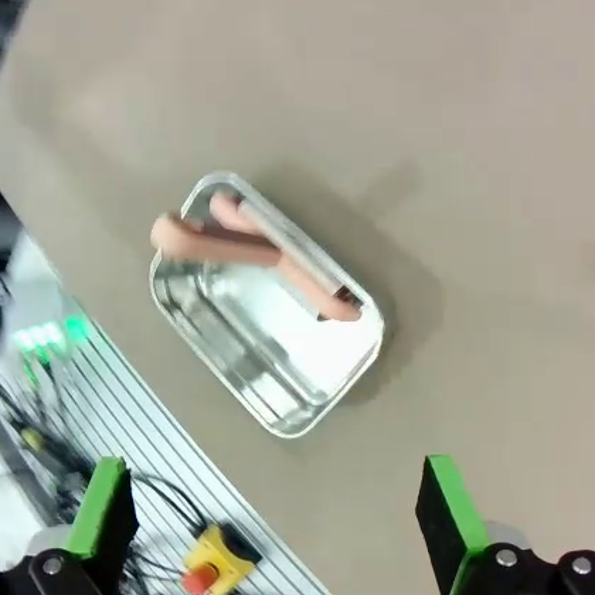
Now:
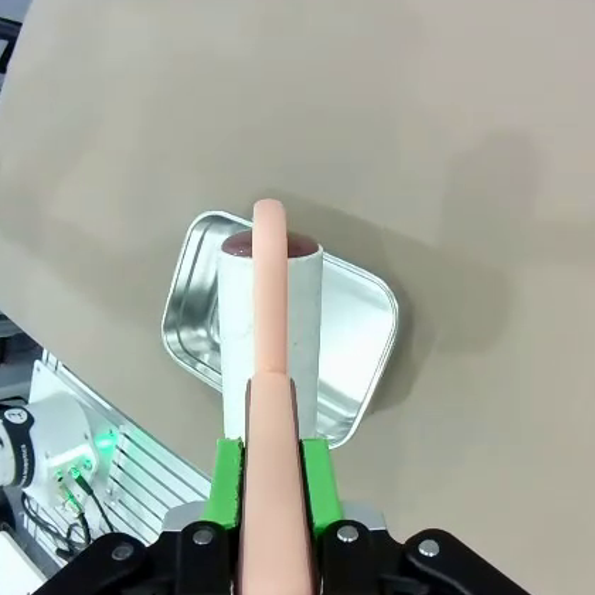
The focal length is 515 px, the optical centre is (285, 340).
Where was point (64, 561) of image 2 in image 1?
[13, 430]
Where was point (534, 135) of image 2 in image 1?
[573, 203]
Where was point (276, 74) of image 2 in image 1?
[332, 39]
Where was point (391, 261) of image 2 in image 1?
[391, 273]
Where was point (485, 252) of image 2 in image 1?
[483, 298]
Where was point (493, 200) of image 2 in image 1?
[509, 252]
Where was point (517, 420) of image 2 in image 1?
[461, 458]
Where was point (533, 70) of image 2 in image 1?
out of view
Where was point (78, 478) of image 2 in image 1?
[41, 358]
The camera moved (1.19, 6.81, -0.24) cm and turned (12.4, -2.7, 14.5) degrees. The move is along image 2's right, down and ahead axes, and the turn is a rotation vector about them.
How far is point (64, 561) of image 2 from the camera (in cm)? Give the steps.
Match in image 1: (13, 430)
Lens distortion: too large to triangulate
Estimated depth ≈ 88.4 cm
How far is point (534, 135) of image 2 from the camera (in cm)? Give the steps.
Match in image 1: (573, 203)
Lens distortion: too large to triangulate
Estimated depth ≈ 30.2 cm
